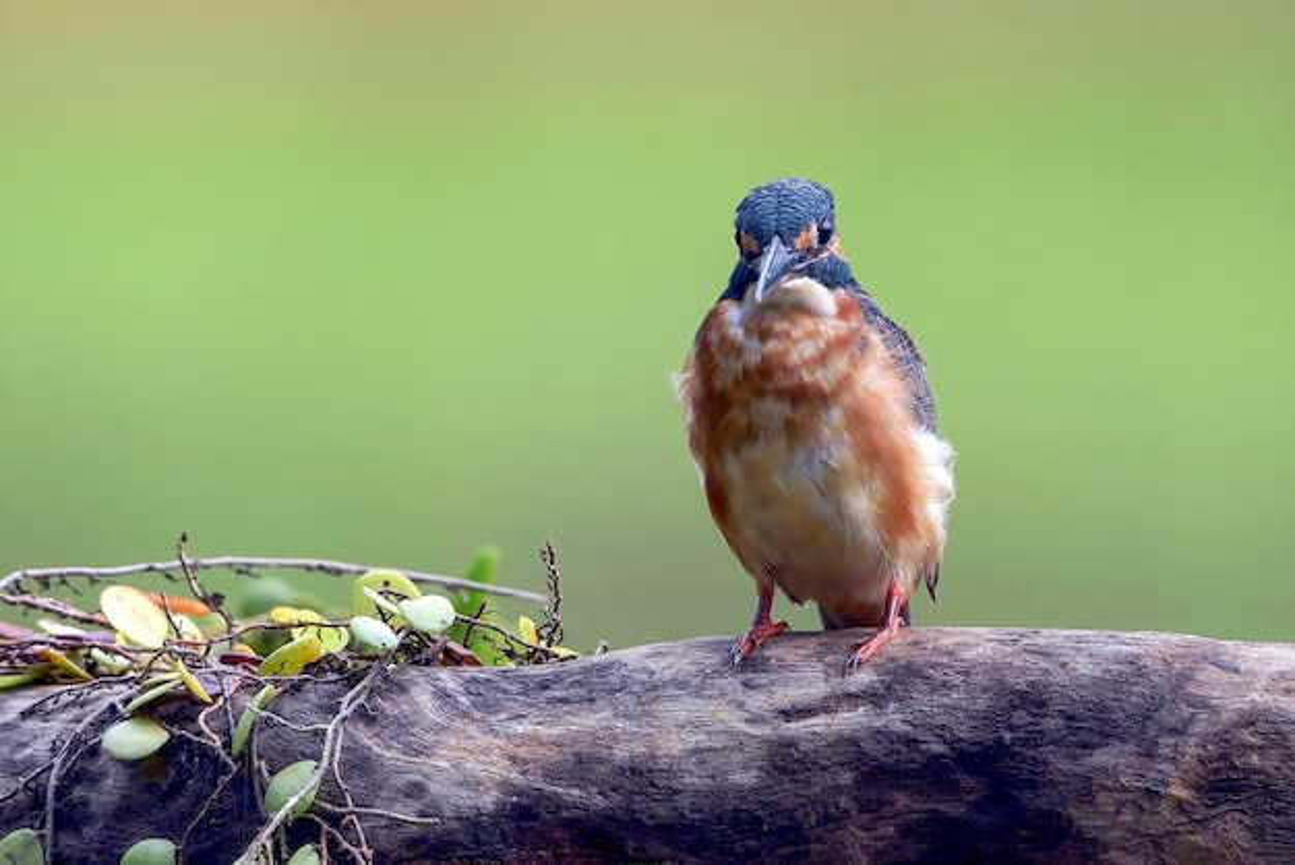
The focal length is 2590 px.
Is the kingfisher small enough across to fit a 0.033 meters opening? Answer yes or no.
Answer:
No
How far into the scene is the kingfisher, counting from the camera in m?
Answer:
0.64 meters
